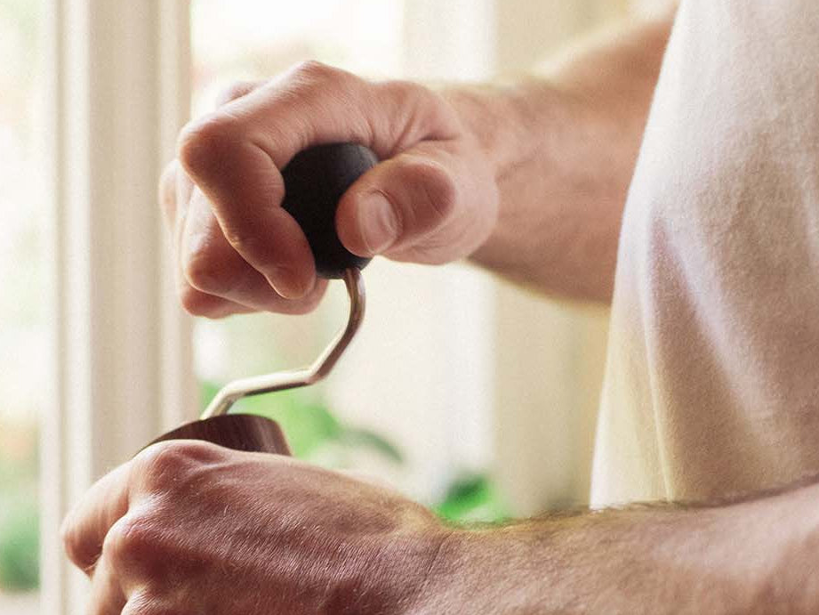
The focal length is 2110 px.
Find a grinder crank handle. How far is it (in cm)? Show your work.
Pixel: (330, 255)
Edges: (282, 390), (343, 143)
Apparent size = sqrt((343 - 282)**2 + (390 - 143)**2) = 254 px
Actual size ~ 8.0 cm
Distance from the camera = focal length * actual size / apparent size = 2110 * 8.0 / 254 = 66.5 cm
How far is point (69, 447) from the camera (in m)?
0.978
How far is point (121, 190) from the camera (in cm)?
95.3
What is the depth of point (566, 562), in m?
0.579
